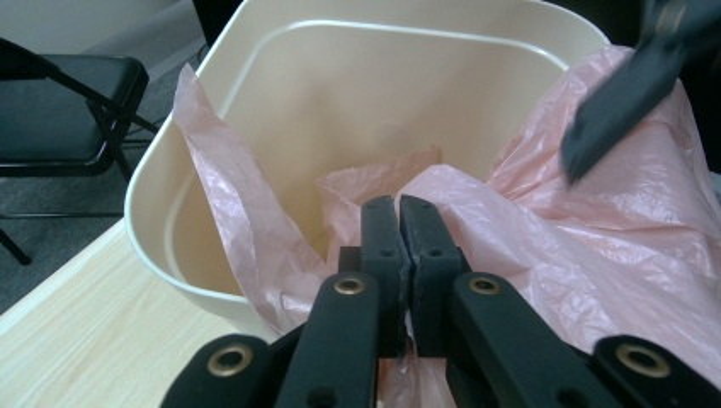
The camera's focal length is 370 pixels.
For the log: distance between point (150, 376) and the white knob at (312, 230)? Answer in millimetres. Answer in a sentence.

I can't spot any white knob.

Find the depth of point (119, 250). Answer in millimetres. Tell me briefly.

Approximately 421 mm.

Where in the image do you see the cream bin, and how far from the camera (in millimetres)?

(357, 109), 245 mm

